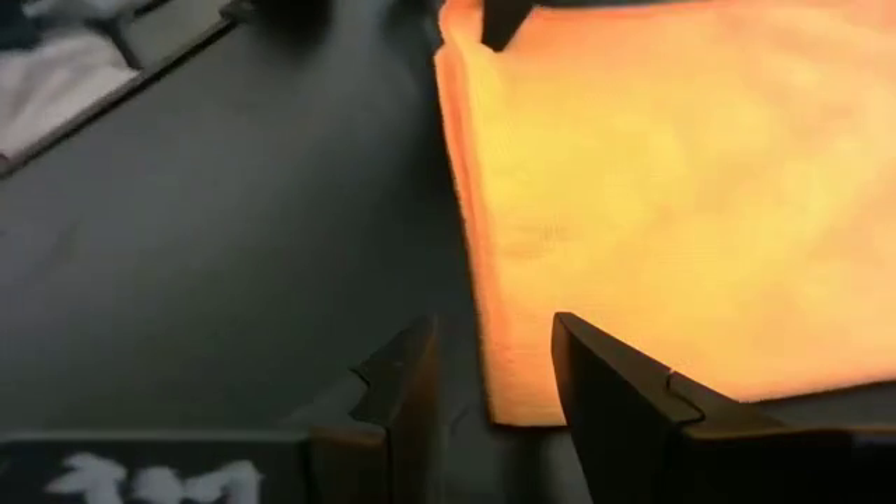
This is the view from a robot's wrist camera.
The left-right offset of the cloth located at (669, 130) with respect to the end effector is 8 cm right.
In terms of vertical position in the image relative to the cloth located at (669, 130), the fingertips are further down.
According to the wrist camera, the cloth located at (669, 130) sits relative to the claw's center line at 4 cm up.
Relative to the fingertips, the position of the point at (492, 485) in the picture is lower.
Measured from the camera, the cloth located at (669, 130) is 18 cm away.
